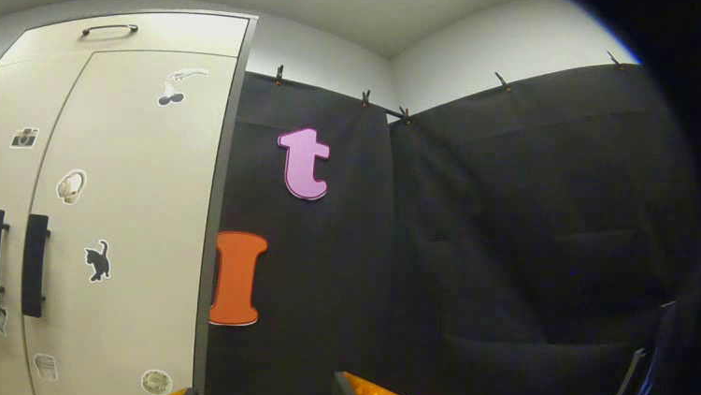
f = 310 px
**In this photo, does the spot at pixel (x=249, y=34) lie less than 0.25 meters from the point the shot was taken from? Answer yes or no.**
no

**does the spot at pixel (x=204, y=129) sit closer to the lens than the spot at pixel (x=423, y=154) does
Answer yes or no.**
yes

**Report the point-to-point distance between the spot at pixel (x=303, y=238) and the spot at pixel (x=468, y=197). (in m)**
0.60 meters

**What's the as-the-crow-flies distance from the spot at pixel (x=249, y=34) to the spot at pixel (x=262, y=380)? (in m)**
1.06 meters

